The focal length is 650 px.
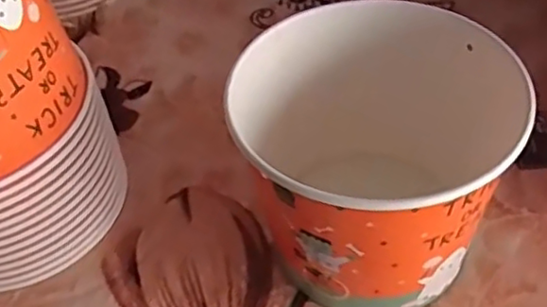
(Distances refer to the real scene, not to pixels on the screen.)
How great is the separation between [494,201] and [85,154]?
28.7 centimetres

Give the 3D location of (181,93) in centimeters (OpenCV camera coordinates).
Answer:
(-7.9, -5.1, 56.4)

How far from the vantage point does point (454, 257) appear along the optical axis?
383mm

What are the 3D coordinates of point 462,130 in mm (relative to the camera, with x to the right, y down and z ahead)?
(120, -14, 412)

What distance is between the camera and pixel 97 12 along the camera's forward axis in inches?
26.32

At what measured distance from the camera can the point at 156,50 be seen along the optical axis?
617 mm

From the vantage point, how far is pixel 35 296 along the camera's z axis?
0.441m

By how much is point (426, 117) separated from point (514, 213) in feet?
0.331

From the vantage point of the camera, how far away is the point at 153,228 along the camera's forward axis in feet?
1.554

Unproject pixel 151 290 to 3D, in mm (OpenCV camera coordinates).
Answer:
(-81, 91, 436)

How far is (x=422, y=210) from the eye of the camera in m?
0.311

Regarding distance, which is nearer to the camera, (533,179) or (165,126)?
(533,179)

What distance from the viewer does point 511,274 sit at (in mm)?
420

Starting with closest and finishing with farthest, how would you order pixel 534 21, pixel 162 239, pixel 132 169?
1. pixel 162 239
2. pixel 132 169
3. pixel 534 21

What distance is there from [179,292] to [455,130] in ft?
0.684

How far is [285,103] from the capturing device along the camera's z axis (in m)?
0.419

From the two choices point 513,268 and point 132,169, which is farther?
point 132,169

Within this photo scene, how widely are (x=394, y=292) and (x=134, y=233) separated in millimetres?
195

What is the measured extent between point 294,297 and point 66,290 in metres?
0.153

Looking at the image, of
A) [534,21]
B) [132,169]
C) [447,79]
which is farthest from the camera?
[534,21]

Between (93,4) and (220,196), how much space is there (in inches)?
11.62

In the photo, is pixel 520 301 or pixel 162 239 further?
pixel 162 239

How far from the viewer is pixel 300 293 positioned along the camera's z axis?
424 millimetres
